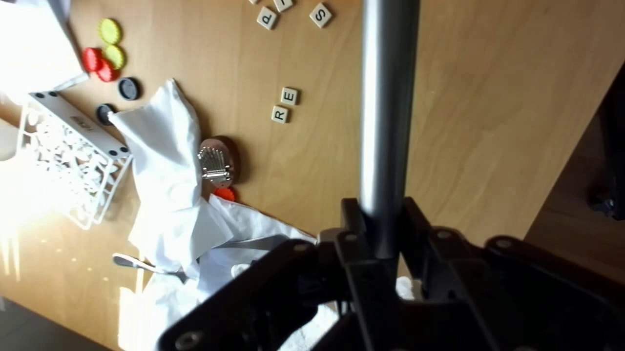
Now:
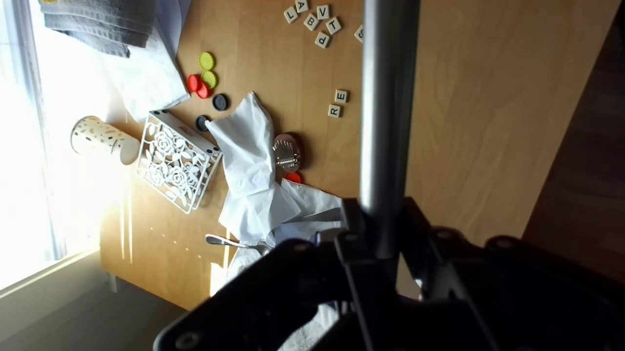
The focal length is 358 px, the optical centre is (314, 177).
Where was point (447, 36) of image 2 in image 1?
[432, 31]
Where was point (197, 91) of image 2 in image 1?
[97, 72]
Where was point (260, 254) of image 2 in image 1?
[183, 283]
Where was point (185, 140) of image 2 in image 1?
[80, 136]
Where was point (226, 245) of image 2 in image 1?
[139, 269]
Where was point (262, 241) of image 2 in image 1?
[183, 268]
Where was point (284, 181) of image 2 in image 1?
[213, 198]
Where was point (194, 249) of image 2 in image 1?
[99, 270]
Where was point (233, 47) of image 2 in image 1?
[146, 16]
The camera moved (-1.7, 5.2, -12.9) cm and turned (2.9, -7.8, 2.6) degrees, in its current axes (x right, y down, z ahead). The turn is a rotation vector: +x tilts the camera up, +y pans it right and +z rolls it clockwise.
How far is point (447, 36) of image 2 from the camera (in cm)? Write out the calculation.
In image 1: (432, 31)
Lens distortion: small
Without the rotation = (432, 31) rotated by (-2.9, 7.8, -2.6) degrees = (479, 38)
Disparity in x = 479 − 447 = 32 px
Pixels from centre = 479 − 314 = 165 px
Depth = (focal length × move right − pixels from centre × move ahead) ÷ disparity = (358 × (-1.7) − 165 × (-12.9)) ÷ 32 = (-608.6 − (-2128.5)) ÷ 32 = 1519.9 ÷ 32 = 47.5 cm
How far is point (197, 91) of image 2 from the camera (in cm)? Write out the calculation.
In image 1: (97, 72)
Lens distortion: small
Without the rotation = (97, 72) rotated by (-2.9, 7.8, -2.6) degrees = (157, 106)
Disparity in x = 157 − 197 = -40 px
Pixels from centre = 157 − 314 = -157 px
Depth = (focal length × move right − pixels from centre × move ahead) ÷ disparity = (358 × (-1.7) − (-157) × (-12.9)) ÷ (-40) = (-608.6 − 2025.3) ÷ (-40) = -2633.9 ÷ (-40) = 65.8 cm
